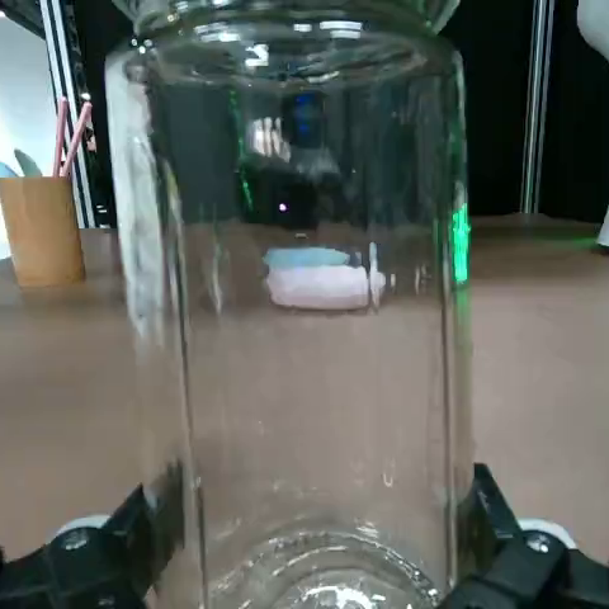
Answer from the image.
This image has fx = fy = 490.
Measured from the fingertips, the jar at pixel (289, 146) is 10.0 cm away.
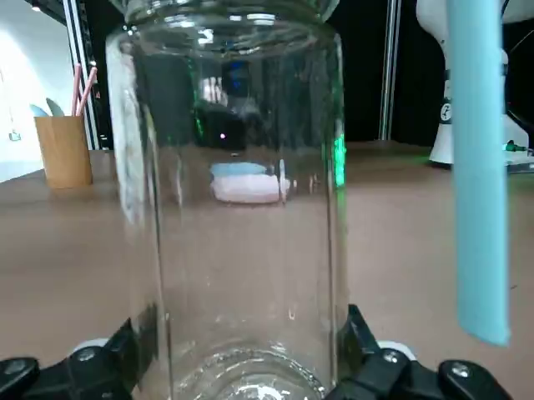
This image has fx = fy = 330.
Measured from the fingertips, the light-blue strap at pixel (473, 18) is 14.2 cm away.
